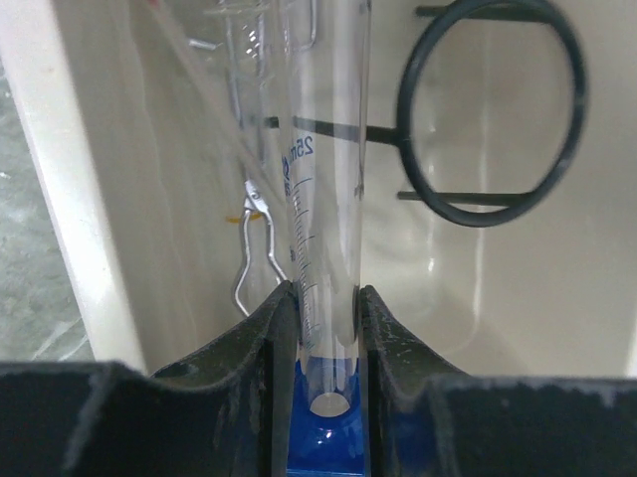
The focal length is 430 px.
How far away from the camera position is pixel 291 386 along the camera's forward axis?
0.121 m

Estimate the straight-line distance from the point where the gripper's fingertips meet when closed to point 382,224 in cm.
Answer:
14.7

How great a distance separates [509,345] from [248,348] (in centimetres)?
22.1

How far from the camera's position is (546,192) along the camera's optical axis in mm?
162

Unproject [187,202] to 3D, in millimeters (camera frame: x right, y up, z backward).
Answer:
(-68, 19, -230)

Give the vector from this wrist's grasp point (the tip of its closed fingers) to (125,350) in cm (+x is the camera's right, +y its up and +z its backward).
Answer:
(-5.2, -1.0, 3.9)

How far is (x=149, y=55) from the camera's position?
196mm

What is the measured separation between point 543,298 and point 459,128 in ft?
0.377

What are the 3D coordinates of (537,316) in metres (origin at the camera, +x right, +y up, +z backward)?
(0.125, -0.044, -0.235)

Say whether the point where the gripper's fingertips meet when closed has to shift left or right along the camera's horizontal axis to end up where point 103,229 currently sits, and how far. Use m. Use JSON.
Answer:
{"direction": "left", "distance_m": 0.053}

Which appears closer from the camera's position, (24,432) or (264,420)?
(24,432)

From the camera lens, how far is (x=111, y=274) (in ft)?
0.341

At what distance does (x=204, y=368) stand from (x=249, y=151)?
17.2 cm

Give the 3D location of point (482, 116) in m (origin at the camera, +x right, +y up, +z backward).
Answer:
(0.096, 0.071, -0.245)

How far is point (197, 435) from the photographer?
0.053m

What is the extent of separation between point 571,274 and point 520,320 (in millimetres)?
52

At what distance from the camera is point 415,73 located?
133 mm

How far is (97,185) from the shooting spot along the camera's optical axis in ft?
0.321

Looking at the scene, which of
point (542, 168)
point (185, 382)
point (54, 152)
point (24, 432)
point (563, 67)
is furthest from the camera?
point (542, 168)

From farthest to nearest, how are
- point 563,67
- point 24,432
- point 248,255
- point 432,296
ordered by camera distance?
1. point 432,296
2. point 248,255
3. point 563,67
4. point 24,432

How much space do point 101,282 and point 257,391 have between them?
4.9 cm

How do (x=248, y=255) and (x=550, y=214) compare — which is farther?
(x=248, y=255)

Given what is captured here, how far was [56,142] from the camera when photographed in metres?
0.093

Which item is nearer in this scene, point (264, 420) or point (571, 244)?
point (264, 420)

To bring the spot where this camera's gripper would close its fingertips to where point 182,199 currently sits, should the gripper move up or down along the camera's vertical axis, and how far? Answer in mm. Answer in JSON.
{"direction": "up", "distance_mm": 39}

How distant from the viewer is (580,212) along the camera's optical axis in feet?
0.646
